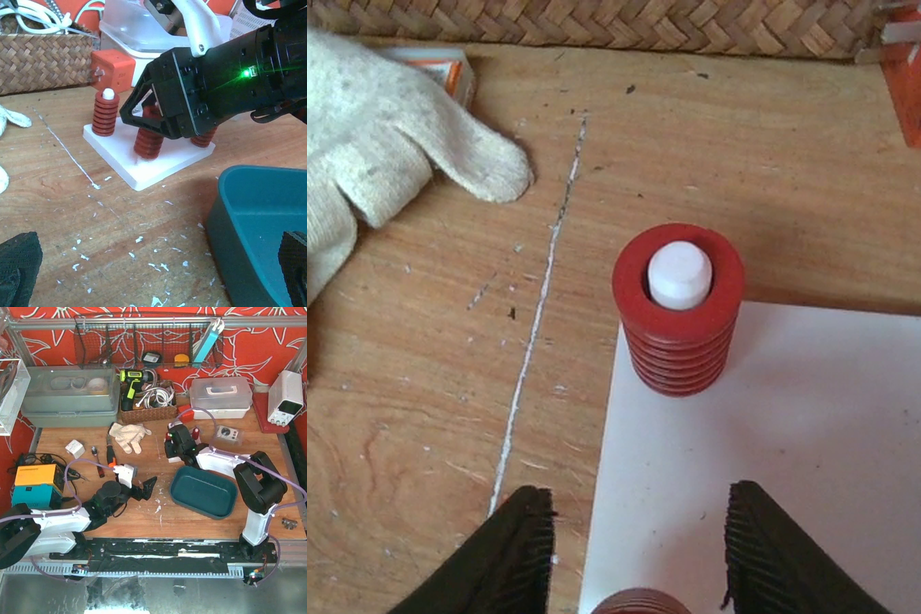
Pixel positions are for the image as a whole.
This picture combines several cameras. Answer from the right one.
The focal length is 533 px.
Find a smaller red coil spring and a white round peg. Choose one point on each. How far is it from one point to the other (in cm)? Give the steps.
Smaller red coil spring: at (679, 334), depth ≈ 11.5 cm
White round peg: at (679, 275), depth ≈ 11.1 cm
Difference across the image ≈ 1.2 cm
Depth difference = 11.5 - 11.1 = 0.4 cm
Straight-line distance = √(difference across the image² + depth difference²) = √(1.2² + 0.4²) = 1.3 cm
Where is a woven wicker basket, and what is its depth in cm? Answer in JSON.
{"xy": [612, 21], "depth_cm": 20.8}
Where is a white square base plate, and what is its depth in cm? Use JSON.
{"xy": [860, 452], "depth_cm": 15.2}
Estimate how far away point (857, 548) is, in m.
0.143
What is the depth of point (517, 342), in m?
0.188
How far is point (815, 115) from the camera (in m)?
0.215
